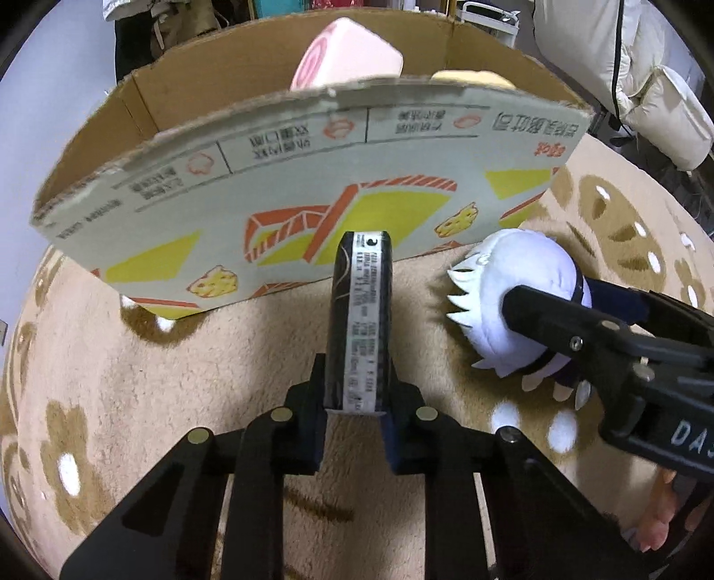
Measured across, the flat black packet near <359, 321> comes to 0.020 m.
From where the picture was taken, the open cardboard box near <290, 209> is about 0.092 m away.
